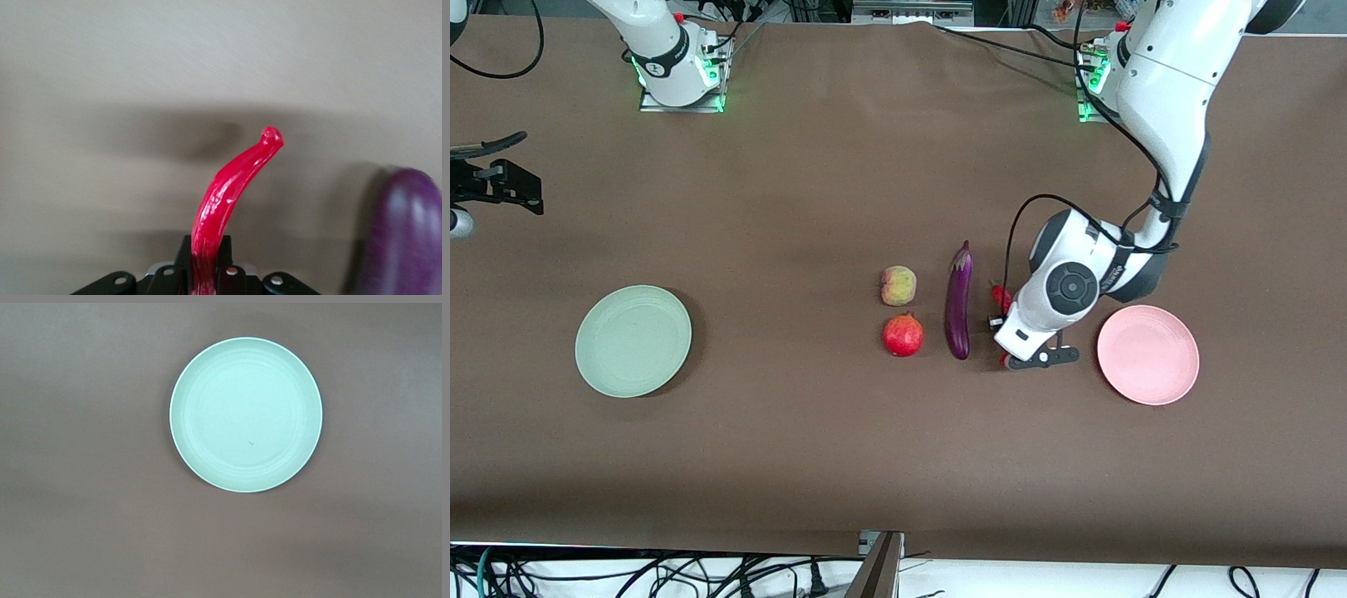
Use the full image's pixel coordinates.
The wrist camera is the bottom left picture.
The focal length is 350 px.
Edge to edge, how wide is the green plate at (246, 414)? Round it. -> Around 23 cm across.
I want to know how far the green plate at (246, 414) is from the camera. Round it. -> The depth is 53 cm.
